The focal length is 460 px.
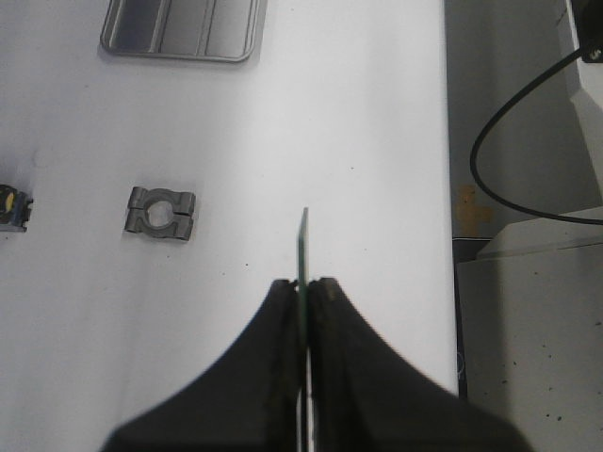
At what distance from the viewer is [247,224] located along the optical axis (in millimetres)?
382

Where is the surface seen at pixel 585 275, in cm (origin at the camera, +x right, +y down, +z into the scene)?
(39.4, 9.8, 64.9)

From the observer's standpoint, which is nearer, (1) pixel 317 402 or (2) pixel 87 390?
(1) pixel 317 402

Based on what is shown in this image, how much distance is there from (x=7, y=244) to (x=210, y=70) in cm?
22.7

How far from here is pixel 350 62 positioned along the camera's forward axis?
0.43 metres

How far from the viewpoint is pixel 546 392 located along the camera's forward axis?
2.202 feet

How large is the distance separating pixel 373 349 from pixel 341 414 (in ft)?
0.04

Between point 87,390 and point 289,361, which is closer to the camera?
point 289,361

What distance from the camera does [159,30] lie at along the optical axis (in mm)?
443

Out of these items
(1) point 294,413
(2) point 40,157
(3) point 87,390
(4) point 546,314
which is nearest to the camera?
(1) point 294,413

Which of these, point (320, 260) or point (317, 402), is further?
point (320, 260)

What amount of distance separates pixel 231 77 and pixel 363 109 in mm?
125

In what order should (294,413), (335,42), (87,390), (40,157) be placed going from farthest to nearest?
(335,42) → (40,157) → (87,390) → (294,413)

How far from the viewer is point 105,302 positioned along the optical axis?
0.36 meters

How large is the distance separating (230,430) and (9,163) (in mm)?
430

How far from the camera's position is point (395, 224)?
0.38 meters

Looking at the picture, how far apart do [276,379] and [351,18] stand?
0.43 m

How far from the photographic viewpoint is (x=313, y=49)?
1.433ft

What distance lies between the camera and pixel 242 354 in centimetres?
7.9

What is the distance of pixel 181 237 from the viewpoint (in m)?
0.37

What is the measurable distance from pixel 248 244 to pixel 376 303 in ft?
0.37

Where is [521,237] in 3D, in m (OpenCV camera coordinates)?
(0.415, 0.062, 0.882)

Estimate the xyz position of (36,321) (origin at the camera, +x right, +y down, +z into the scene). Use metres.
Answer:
(-0.205, 0.090, 0.358)
